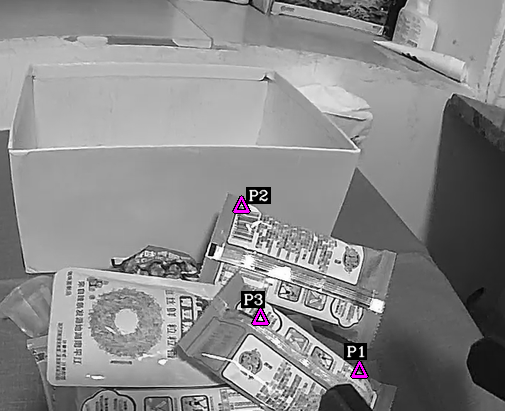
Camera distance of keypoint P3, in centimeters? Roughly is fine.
28
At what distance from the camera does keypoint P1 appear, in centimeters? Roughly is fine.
31
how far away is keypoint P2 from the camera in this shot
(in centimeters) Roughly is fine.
33
